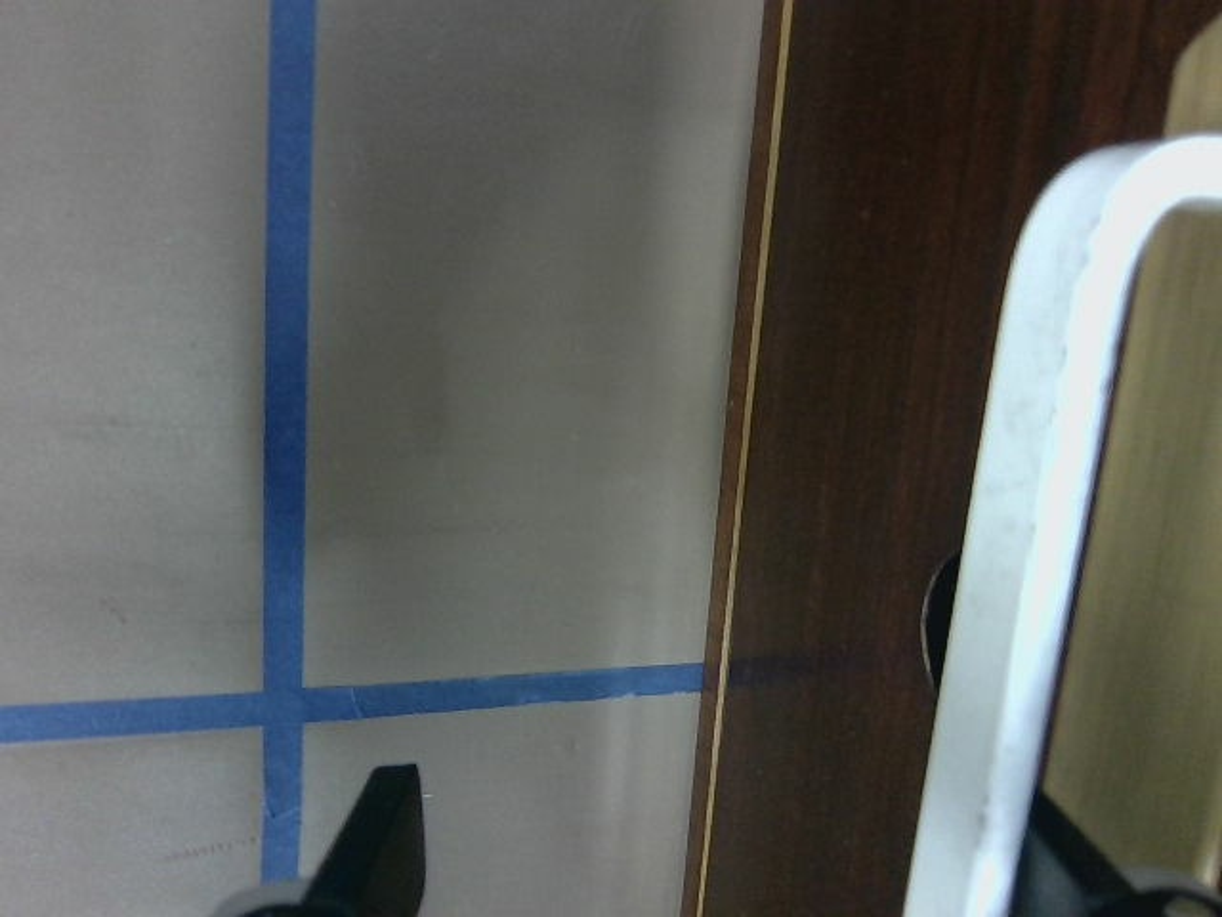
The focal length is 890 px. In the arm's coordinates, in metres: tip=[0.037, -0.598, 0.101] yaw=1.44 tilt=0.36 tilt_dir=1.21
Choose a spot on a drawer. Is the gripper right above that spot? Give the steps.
Drawer: at (858, 478)
Where the gripper would land: (535, 597)
Offset right in the image ≈ 0.063 m
Offset up in the image ≈ 0.042 m
Image right, in the arm's axes = (cos(yaw), sin(yaw)) = (cos(1.44), sin(1.44)) = (0.130, 0.991)
Image up, in the arm's axes = (-sin(yaw), cos(yaw)) = (-0.991, 0.130)
Move = offset right · image right + offset up · image up = 0.063 · (0.130, 0.991) + 0.042 · (-0.991, 0.130) = (-0.033, 0.068) m
Goal = tip + move = (0.037, -0.598) + (-0.033, 0.068) = (0.004, -0.530) m
Length of the move = √((-0.033)² + 0.068²) = 0.076 m
Lined up (within 0.02 m)? 0.076 ≥ 0.02, so no
